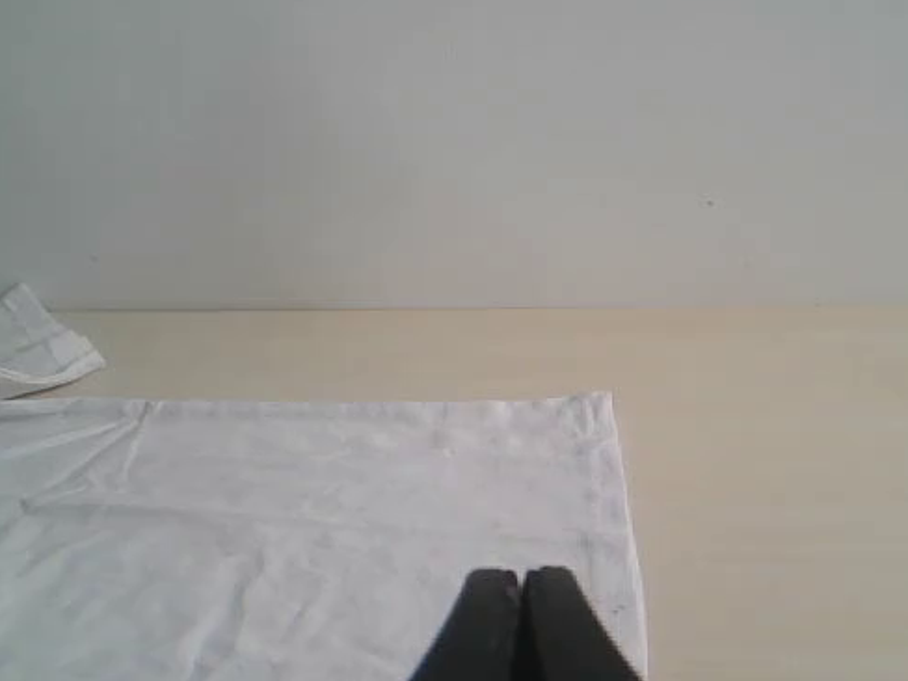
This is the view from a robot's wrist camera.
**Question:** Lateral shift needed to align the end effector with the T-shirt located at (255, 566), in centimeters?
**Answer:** 11.9cm to the left

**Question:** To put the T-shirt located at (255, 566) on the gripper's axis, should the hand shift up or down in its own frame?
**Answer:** down

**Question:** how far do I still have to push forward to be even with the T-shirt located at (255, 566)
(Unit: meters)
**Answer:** approximately 0.273m

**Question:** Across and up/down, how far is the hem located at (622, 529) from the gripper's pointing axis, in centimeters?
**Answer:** 5.4cm to the right, then 14.9cm down

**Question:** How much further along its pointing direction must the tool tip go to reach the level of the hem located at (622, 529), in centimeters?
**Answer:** approximately 29.2cm

